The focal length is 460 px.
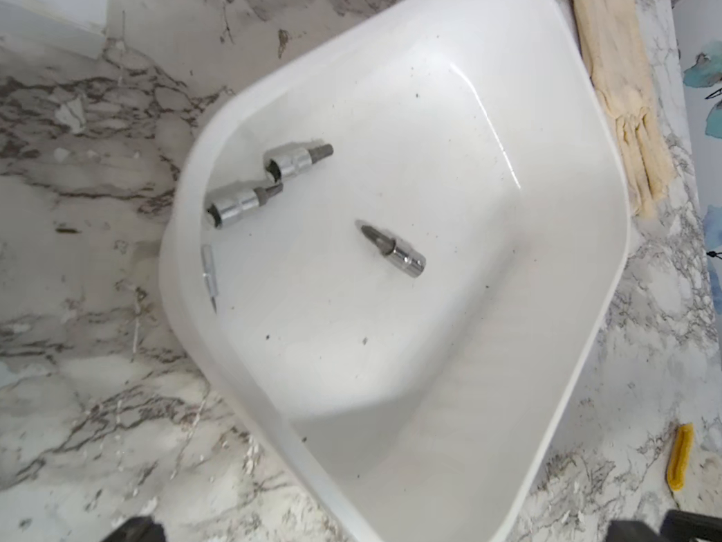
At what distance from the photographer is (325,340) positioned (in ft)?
0.669

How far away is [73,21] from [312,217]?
0.337 feet

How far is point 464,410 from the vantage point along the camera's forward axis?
22.7 centimetres

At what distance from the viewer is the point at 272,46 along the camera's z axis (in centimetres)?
21.0

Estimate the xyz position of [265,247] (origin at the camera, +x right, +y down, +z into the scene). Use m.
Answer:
(-0.038, -0.009, 0.192)

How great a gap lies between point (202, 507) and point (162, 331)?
2.38 inches

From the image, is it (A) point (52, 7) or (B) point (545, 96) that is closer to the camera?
(A) point (52, 7)

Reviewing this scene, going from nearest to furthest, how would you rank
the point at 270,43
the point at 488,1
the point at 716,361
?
1. the point at 270,43
2. the point at 488,1
3. the point at 716,361

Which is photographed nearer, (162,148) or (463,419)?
(162,148)

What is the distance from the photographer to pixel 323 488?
12.5cm

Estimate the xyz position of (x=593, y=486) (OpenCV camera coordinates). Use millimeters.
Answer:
(169, 147, 328)

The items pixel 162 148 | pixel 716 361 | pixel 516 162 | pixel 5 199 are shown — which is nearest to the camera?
pixel 5 199

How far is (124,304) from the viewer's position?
0.525 feet

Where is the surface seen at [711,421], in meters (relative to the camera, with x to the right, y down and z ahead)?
(0.391, 0.156, 0.496)

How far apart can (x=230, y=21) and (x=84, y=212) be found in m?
0.097

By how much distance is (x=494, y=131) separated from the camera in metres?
0.296

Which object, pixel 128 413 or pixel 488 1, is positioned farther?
pixel 488 1

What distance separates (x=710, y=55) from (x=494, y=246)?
1.765ft

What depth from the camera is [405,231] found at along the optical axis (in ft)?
0.795

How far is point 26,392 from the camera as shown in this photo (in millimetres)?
142

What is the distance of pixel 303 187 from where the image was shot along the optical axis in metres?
0.207

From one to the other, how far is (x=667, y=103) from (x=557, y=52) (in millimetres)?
394

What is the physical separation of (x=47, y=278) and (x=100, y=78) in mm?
67
